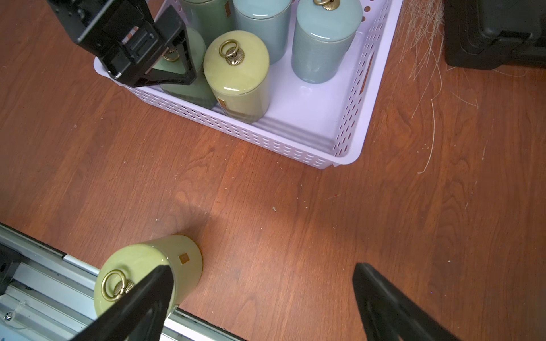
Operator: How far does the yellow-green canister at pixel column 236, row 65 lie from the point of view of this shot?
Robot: 21.4 cm
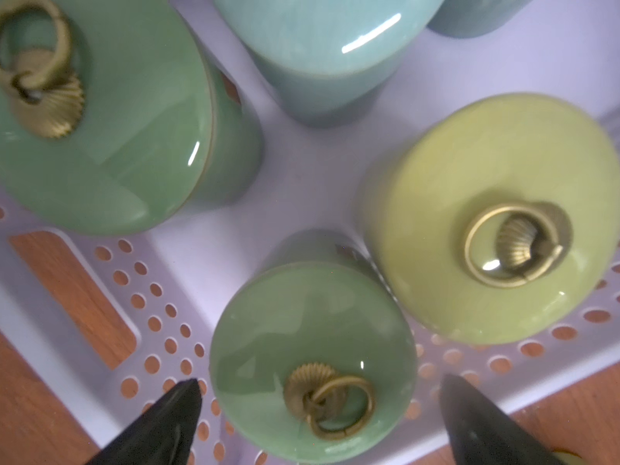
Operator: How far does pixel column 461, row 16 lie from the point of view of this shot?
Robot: 13.1 cm
